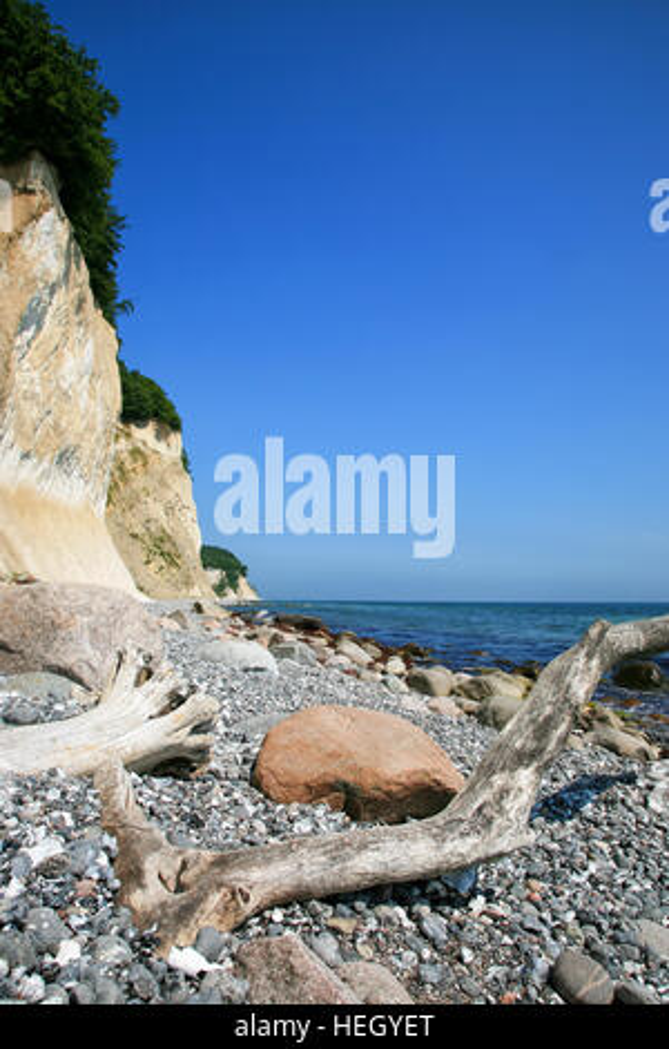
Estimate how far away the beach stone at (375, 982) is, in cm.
227.9
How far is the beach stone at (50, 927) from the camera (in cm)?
219.8
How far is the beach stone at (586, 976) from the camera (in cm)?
259.5
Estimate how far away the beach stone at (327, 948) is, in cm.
253.3
